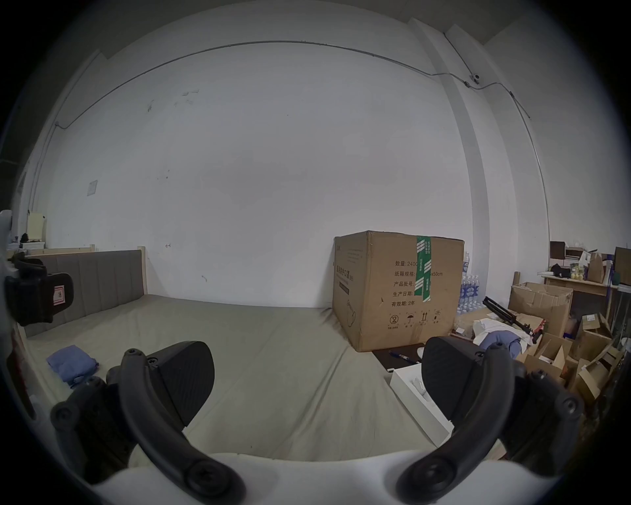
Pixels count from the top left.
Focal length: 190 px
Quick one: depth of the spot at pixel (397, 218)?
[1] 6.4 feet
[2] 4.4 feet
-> [2] 4.4 feet
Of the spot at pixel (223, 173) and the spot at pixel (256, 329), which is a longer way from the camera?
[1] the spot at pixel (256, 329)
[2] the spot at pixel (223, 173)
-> [2] the spot at pixel (223, 173)
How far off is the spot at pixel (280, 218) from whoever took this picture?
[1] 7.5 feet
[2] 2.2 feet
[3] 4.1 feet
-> [3] 4.1 feet
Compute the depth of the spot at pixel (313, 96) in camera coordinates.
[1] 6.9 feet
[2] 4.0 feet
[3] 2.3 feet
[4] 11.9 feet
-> [2] 4.0 feet
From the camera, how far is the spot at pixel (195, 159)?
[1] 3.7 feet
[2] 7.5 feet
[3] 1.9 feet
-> [1] 3.7 feet
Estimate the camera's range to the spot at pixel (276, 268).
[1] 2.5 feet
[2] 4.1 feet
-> [2] 4.1 feet
